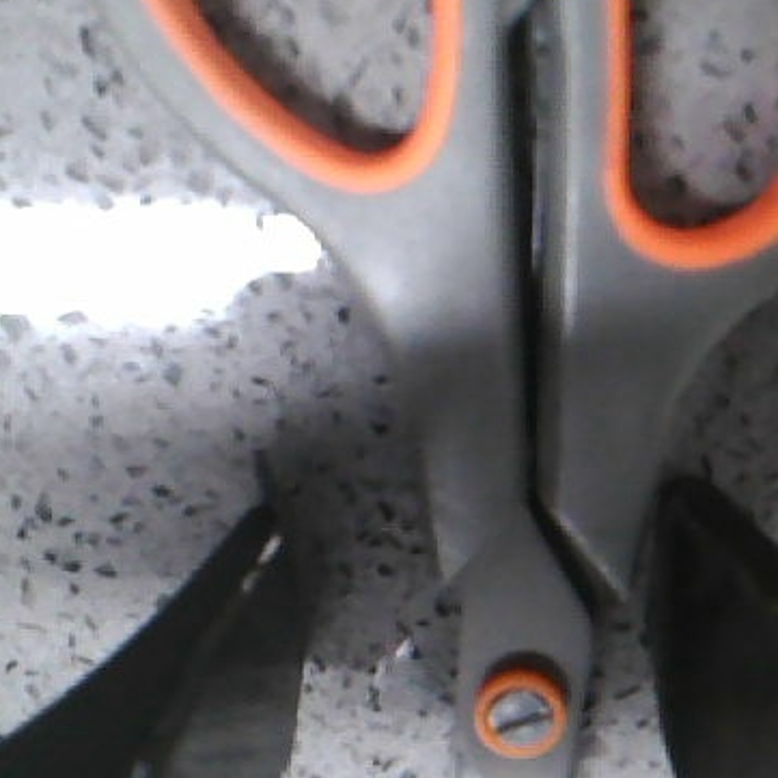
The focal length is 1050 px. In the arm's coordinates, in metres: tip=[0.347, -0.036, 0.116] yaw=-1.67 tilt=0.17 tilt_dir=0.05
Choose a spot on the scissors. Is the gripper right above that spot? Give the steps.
Scissors: at (542, 429)
Going straight down, the gripper lands at: (481, 576)
Error right in the image ≈ 0.007 m
Error up in the image ≈ 0.018 m
Image right, in the arm's axes = (cos(yaw), sin(yaw)) = (cos(-1.67), sin(-1.67)) = (-0.099, -0.995)
Image up, in the arm's axes = (-sin(yaw), cos(yaw)) = (0.995, -0.099)
Move = error right · image right + error up · image up = 0.007 · (-0.099, -0.995) + 0.018 · (0.995, -0.099) = (0.017, -0.009) m
Target = tip + move = (0.347, -0.036) + (0.017, -0.009) = (0.364, -0.045) m
Distance to move = √(0.017² + (-0.009)²) = 0.019 m
Lined up (within 0.02 m)? 0.019 < 0.02, so yes
